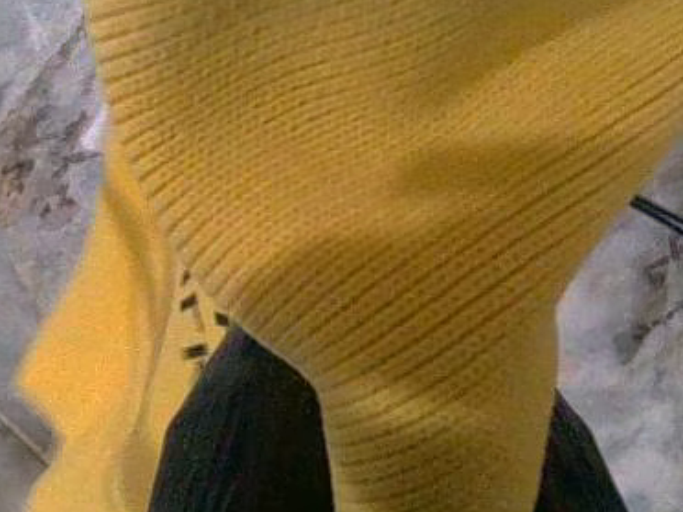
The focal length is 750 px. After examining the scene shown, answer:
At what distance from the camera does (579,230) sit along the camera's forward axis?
0.062 m

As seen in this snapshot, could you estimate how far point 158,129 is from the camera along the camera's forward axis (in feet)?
0.195

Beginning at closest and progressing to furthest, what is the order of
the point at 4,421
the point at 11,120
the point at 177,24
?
the point at 177,24 → the point at 4,421 → the point at 11,120

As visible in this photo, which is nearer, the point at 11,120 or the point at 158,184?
the point at 158,184

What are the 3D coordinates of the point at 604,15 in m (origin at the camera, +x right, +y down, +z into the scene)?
(0.022, -0.020, 0.064)

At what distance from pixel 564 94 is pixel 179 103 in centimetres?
3.2

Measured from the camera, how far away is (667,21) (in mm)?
65

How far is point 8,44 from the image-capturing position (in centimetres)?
94.3

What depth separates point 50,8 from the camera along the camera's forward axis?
988 mm

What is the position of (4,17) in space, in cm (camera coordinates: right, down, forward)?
(-46.0, -32.6, 96.5)

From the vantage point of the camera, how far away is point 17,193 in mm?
839

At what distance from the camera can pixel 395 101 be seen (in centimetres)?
6.0

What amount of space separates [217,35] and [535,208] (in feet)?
0.094

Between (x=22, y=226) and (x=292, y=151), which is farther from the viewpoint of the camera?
(x=22, y=226)

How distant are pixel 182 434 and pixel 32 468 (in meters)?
0.728

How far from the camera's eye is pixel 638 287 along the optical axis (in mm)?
942

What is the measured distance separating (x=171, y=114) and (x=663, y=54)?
0.136ft

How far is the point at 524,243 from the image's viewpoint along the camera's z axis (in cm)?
6.0

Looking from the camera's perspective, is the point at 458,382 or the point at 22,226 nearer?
the point at 458,382

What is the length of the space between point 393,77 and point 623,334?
0.911 meters

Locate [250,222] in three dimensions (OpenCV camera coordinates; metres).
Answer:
(-0.007, -0.003, 0.059)

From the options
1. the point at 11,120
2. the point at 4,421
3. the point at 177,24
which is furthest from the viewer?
the point at 11,120
